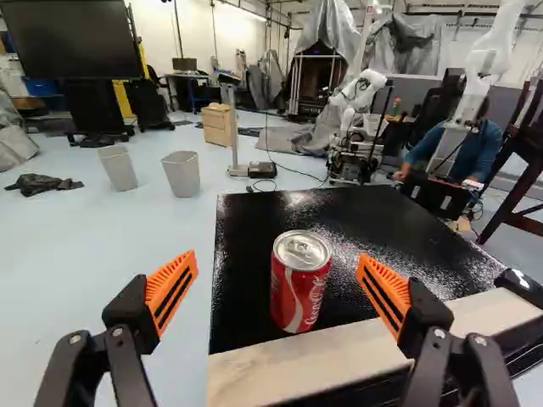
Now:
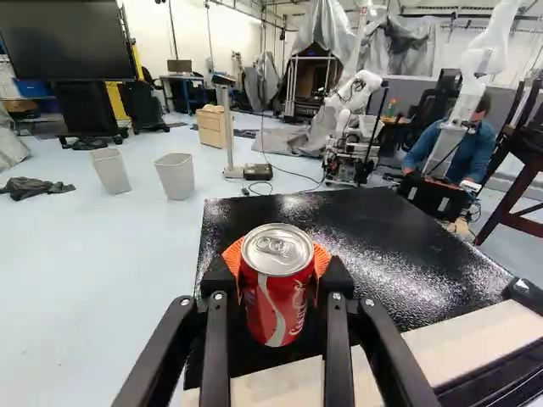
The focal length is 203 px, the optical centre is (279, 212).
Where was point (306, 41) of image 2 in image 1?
[311, 39]
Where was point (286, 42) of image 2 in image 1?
[290, 41]
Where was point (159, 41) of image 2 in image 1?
[165, 40]
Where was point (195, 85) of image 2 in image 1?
[200, 83]
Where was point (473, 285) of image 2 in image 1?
[467, 274]
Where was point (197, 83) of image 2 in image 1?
[202, 81]
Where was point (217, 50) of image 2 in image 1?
[222, 48]
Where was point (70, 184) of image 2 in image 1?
[79, 181]
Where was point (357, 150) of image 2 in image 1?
[361, 149]
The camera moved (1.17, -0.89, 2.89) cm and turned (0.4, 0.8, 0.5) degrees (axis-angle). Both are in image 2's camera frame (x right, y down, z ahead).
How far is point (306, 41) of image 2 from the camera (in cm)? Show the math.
Same point in image 1: (311, 39)
Lens distortion: small
With the camera's turn undone = (311, 39) rotated by (-0.4, -0.8, -0.5) degrees = (306, 42)
Parallax in y = 42 − 41 = 1 px, too small to triangulate
Estimated depth ≈ 409.0 cm
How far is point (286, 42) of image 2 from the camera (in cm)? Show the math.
Same point in image 1: (290, 41)
Lens distortion: small
With the camera's turn undone = (290, 41) rotated by (-0.4, -0.8, -0.5) degrees = (286, 43)
Parallax in y = 43 − 42 = 1 px, too small to triangulate
Estimated depth ≈ 744.7 cm
